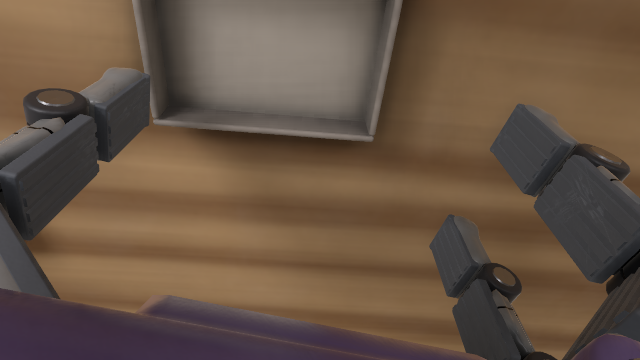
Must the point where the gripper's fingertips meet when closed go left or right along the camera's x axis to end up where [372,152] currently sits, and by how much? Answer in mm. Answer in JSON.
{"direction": "right", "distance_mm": 28}

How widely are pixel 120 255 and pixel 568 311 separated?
311 mm

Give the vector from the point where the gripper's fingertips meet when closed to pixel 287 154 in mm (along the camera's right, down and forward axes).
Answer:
(-16, 1, 43)

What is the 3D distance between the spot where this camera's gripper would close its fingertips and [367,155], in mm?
51

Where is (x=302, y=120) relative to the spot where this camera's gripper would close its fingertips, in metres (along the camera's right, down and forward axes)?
(-0.007, -0.013, 0.024)

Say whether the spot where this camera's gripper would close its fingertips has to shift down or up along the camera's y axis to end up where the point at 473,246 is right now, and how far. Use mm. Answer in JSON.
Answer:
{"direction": "down", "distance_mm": 41}

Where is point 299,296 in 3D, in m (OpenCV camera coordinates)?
(-0.014, 0.080, 0.255)

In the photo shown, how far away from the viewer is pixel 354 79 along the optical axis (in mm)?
164

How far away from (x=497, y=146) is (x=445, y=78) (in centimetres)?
4.5

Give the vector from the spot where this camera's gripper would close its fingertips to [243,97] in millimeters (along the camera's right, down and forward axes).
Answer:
(-34, -23, 22)

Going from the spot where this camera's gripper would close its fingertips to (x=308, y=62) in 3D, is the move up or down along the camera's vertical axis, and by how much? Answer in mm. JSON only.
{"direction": "up", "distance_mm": 36}

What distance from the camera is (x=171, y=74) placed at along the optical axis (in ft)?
0.529

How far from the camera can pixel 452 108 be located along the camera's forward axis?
177 millimetres

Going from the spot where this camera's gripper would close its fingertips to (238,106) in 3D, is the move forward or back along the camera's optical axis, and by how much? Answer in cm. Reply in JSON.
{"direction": "forward", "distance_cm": 2.4}

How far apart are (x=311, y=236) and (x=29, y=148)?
15.5 cm

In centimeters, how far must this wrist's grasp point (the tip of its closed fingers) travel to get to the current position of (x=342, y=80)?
3.6

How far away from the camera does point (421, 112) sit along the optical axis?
0.583 feet

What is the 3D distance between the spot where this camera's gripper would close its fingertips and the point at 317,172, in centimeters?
5.1

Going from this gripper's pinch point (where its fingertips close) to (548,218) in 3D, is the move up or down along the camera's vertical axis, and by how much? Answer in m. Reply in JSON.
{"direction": "down", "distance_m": 0.026}

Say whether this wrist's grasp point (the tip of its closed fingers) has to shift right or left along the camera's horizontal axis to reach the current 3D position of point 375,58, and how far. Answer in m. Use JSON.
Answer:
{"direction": "right", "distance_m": 0.025}
